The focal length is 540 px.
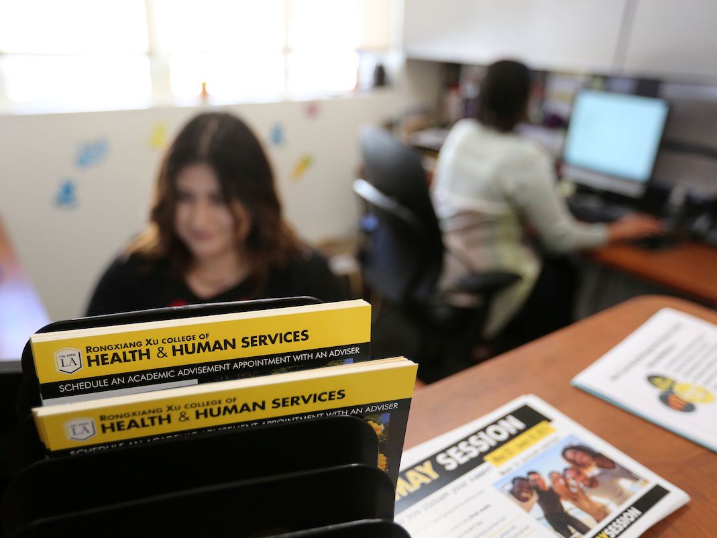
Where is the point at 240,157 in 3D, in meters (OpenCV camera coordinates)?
(-0.26, -0.24, 1.16)

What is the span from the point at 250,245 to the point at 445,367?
4.64 ft

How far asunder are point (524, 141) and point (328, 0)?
1384 mm

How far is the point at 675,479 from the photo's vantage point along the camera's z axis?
0.65 metres

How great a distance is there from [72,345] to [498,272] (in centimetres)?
162

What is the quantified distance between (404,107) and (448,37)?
0.50 metres

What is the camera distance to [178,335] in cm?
37

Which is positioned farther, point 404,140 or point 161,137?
point 404,140

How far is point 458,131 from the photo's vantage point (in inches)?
82.1

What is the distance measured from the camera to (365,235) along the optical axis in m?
2.24

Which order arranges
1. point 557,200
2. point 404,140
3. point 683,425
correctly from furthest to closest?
point 404,140
point 557,200
point 683,425

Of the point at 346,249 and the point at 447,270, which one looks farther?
the point at 346,249

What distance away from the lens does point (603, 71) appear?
6.61ft

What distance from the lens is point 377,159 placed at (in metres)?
1.76

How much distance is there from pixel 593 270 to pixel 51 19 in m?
2.41

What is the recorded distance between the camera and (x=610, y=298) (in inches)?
86.7

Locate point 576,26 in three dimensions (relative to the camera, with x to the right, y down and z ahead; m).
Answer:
(0.82, -0.91, 2.04)

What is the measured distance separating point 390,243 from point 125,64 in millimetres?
1485

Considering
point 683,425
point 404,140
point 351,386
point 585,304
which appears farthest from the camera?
point 404,140

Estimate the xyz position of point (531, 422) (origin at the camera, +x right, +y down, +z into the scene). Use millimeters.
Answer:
(229, 204, 718)

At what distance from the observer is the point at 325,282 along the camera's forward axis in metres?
1.23

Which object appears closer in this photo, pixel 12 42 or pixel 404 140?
pixel 12 42

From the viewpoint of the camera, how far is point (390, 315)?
2.83 metres
